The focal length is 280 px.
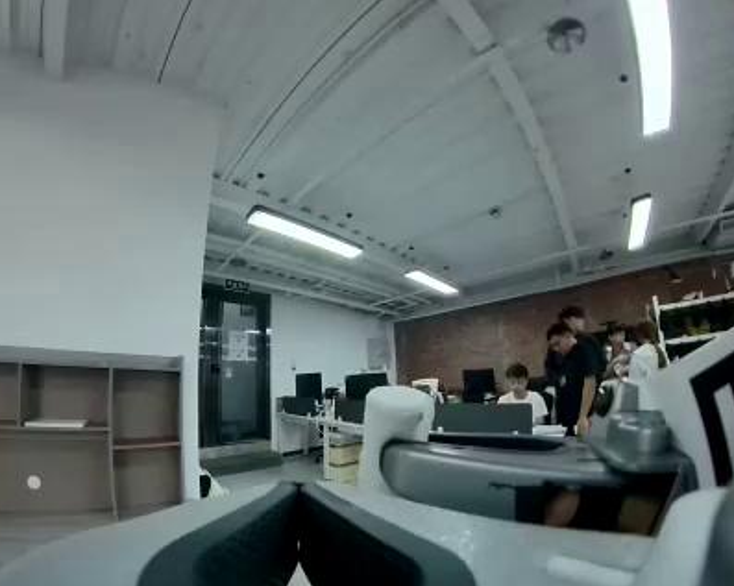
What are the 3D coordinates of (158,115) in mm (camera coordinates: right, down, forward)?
(-1012, -1002, 1126)

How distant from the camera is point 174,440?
742 millimetres

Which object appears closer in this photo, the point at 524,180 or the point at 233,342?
the point at 524,180

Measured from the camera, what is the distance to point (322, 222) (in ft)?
9.863

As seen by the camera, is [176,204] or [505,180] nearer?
[176,204]

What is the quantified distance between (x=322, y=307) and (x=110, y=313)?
170.38 inches

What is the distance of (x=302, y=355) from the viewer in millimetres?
4493

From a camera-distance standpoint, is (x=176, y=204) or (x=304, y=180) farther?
(x=304, y=180)

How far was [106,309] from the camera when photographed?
0.762m

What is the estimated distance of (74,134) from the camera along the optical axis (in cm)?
77.5

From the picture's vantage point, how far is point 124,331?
796mm

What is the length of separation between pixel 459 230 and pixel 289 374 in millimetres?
3219

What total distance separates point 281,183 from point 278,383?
299.3cm

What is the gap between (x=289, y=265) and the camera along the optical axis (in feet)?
11.720

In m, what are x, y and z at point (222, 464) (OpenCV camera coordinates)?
(-1.839, 2.262, 2.884)

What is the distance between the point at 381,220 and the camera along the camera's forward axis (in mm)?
3168

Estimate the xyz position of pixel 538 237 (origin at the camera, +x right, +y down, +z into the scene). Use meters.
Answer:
(2.304, -0.787, 3.684)

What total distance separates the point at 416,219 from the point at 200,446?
13.428 ft

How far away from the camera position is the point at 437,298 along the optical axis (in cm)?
572.9

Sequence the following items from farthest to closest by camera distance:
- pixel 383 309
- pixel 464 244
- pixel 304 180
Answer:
pixel 383 309 > pixel 464 244 > pixel 304 180

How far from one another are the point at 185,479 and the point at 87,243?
3.328 feet

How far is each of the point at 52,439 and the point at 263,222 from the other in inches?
75.83

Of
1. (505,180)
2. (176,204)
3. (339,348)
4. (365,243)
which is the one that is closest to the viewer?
(176,204)
